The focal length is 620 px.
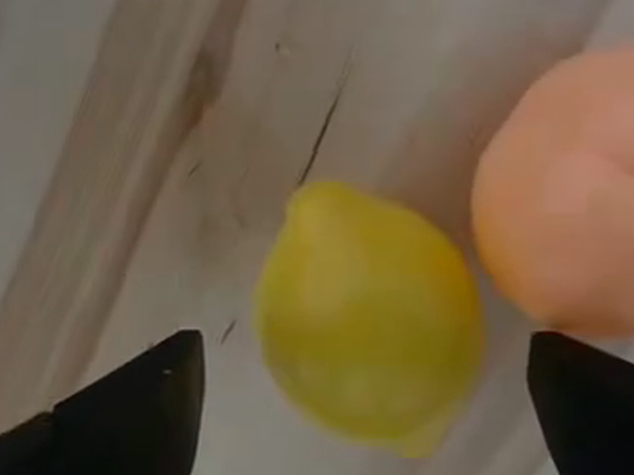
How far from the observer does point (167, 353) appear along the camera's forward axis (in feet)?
0.311

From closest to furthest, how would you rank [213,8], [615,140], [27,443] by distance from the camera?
[27,443], [615,140], [213,8]

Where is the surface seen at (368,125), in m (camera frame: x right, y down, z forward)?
(0.011, -0.024, 0.133)

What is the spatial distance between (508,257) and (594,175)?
19mm

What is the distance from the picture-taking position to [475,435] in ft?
0.498

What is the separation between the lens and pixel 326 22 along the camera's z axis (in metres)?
0.128

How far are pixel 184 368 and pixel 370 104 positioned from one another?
0.070 metres

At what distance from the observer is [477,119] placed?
132mm

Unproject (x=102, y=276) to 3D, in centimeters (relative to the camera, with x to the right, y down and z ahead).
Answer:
(-5.0, 0.9, 14.5)

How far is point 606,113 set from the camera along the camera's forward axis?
95 millimetres

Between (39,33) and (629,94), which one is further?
(39,33)

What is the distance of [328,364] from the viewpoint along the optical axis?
110 mm

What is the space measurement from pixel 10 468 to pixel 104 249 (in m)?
0.088

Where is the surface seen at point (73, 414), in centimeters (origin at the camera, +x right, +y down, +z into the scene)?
(-2.9, 2.1, 7.3)

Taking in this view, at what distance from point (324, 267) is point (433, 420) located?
0.038m

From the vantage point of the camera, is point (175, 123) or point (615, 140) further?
point (175, 123)

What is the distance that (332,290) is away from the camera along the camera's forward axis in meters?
0.106

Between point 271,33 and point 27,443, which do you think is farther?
point 271,33

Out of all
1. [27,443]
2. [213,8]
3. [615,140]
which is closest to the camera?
[27,443]

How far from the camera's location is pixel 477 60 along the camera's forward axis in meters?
0.128

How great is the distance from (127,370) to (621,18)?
114mm

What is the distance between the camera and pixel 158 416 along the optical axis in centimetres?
8.1

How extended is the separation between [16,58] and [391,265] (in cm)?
9.2
